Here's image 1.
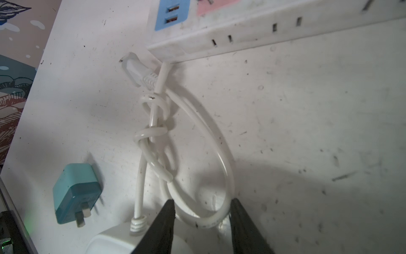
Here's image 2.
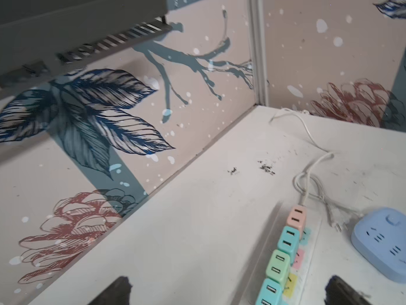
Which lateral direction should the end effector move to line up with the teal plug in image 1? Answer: Left.
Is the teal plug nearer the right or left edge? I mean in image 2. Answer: Right.
